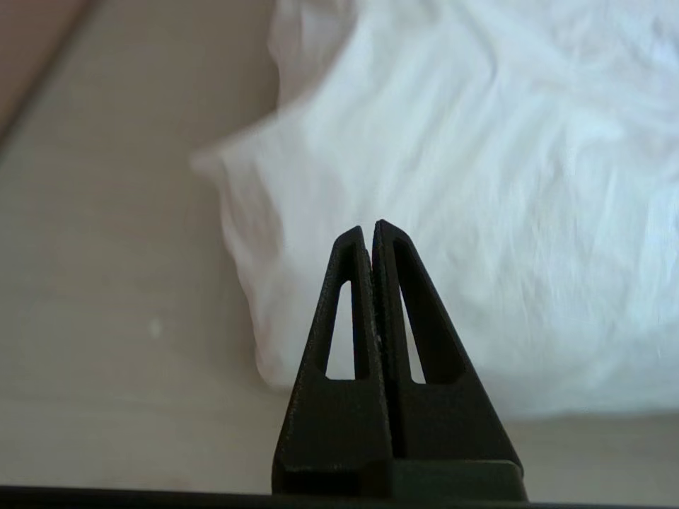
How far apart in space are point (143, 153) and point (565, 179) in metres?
0.966

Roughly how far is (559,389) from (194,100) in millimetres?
1124

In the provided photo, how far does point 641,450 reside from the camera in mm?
1121

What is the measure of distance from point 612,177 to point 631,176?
30mm

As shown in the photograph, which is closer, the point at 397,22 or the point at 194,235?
the point at 397,22

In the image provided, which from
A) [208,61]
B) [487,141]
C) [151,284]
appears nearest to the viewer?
[487,141]

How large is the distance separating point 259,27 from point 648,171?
127.0 centimetres

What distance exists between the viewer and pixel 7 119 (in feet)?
3.509

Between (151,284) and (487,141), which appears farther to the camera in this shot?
(151,284)

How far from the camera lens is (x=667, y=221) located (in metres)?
0.582

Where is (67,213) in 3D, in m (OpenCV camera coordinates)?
(-0.605, -0.092, 1.001)

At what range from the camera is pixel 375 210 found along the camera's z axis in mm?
516

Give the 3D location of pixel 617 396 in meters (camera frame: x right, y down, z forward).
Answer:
(0.395, 0.204, 0.658)

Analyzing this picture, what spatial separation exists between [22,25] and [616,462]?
5.744 feet

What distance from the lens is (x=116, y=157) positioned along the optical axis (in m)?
1.107

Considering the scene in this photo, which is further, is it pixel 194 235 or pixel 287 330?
pixel 194 235

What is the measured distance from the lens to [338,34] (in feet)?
2.001

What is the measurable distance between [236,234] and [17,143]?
2.661 feet

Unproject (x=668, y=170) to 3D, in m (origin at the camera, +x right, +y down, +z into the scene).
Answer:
(0.429, -0.110, 0.606)

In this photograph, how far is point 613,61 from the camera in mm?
847

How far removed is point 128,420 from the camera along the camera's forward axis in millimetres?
825

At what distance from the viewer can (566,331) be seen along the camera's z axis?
575 millimetres

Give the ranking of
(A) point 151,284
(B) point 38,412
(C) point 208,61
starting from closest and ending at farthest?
(B) point 38,412, (A) point 151,284, (C) point 208,61
